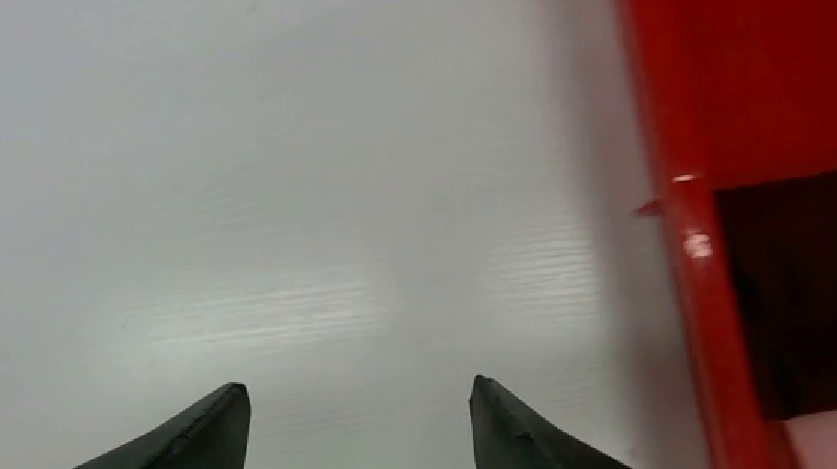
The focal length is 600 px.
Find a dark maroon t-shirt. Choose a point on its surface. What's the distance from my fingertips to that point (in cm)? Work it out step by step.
Where the fingertips would meet: pixel (358, 395), depth ≈ 14.9 cm
Dark maroon t-shirt: pixel (804, 292), depth ≈ 24.3 cm
Forward = object depth − fingertip depth = 24.3 − 14.9 = 9.4 cm
Right of the fingertips ≈ 18.1 cm
Down from the fingertips ≈ -3.0 cm
Straight-line distance = √(forward² + right² + down²) = √(9.4² + 18.1² + (-3.0)²) = 20.6 cm
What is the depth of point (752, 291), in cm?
24.7
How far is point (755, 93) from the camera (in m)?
0.28
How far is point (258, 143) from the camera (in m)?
0.33
